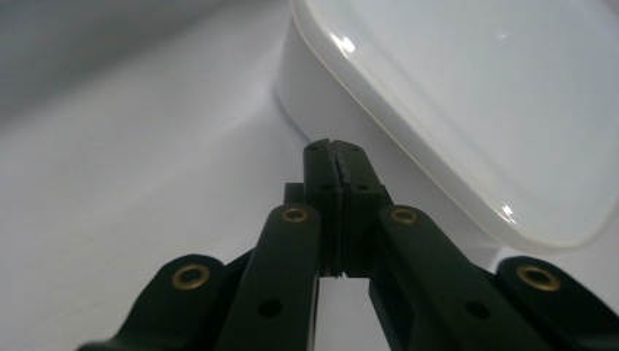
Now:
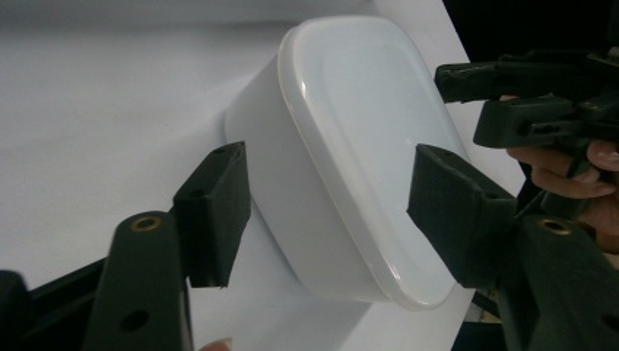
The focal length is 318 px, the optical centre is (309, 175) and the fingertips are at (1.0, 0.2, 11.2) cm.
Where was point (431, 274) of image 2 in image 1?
[572, 205]
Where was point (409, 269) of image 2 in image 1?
[532, 208]
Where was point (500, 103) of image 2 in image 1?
out of view
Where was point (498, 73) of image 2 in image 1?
out of view
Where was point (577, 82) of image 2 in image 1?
out of view
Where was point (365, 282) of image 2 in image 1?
[475, 231]
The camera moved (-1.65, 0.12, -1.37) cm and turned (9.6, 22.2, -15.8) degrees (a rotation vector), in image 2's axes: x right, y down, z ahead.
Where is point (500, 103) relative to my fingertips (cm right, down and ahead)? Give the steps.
Match in image 1: out of view, so can't triangulate
Depth ≈ 14.6 cm
Right of the camera = (x - centre x) · depth / focal length = (500 - 309) · 14.6 / 318 = 8.8 cm
Down from the camera = (y - centre y) · depth / focal length = (103 - 175) · 14.6 / 318 = -3.3 cm
Offset = (right, down, depth) - fingertips = (8.8, -3.3, 14.6) - (1.0, 0.2, 11.2) = (7.8, -3.5, 3.4) cm
Between the fingers? no
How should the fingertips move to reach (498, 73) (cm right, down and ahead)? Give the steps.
Match in image 1: out of view, so can't triangulate
Depth ≈ 20.1 cm
Right of the camera ≈ 12.1 cm
Down from the camera ≈ -6.5 cm
Offset = (right, down, depth) - fingertips = (12.1, -6.5, 20.1) - (1.0, 0.2, 11.2) = (11.1, -6.7, 8.9) cm
Between the fingers? no
